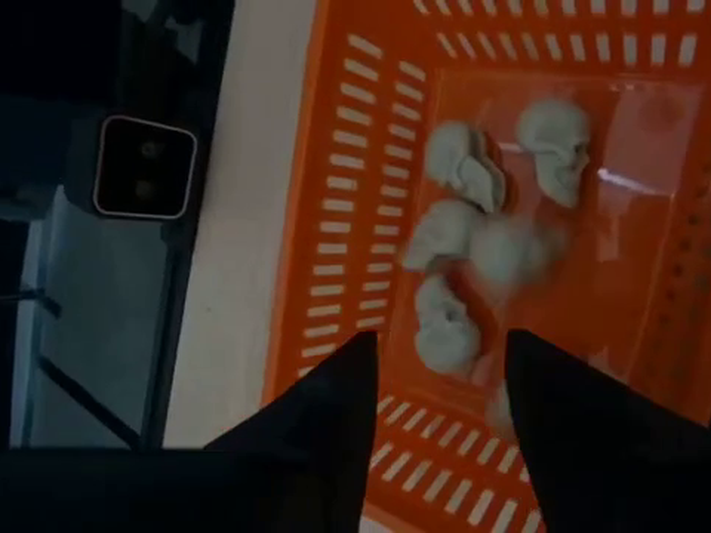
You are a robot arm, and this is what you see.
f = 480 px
- Euclidean the spot at pixel (280, 193)–the spot at pixel (575, 59) (cm): 12.6
- depth at the spot at pixel (636, 61) (cm): 12.4
- measured distance the spot at pixel (234, 431) to the spot at pixel (565, 339) (cm): 11.4
- est. distance the spot at pixel (529, 76) to the spot at pixel (624, 57) (cm): 3.0
- foreground pick, the spot at pixel (529, 76) vs the spot at pixel (234, 431): spot at pixel (234, 431)
- the spot at pixel (624, 57)/the spot at pixel (280, 193) closer to camera: spot at pixel (624, 57)
- depth reading for the spot at pixel (575, 59) (cm): 13.4
